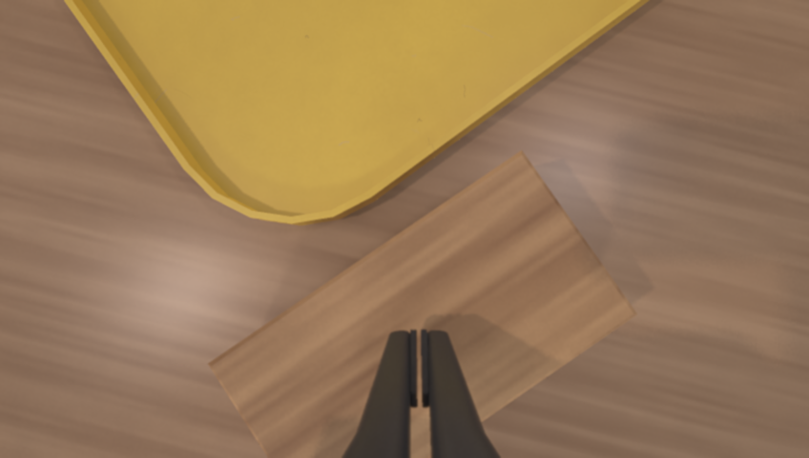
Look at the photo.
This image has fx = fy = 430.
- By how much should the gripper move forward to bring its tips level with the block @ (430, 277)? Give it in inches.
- approximately 0.7 in
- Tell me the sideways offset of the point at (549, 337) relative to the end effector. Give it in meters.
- right: 0.034 m
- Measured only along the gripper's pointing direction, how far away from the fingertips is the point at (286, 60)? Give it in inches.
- approximately 3.6 in
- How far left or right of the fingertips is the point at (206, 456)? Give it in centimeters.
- left: 7.1 cm
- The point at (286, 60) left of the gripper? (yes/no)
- yes
